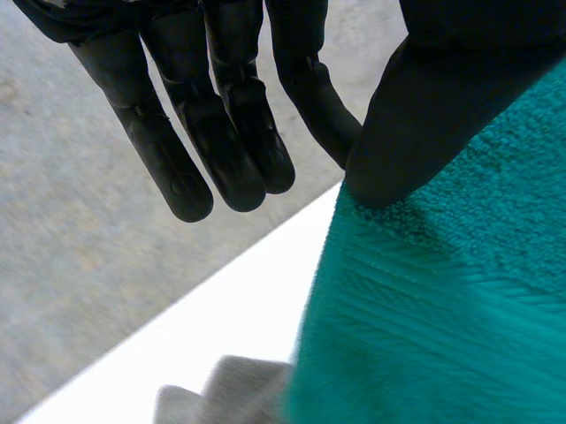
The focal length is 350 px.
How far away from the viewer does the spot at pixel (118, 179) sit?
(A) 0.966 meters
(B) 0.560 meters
B
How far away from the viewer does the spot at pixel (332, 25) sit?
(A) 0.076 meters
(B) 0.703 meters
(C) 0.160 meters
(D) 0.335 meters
B
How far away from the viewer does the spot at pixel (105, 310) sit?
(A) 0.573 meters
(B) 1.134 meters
A
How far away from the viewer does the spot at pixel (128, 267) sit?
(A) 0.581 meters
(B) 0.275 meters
A
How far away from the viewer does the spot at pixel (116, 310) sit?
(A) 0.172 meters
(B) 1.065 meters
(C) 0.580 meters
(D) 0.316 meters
C
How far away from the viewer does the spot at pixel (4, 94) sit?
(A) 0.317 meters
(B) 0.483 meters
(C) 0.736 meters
B
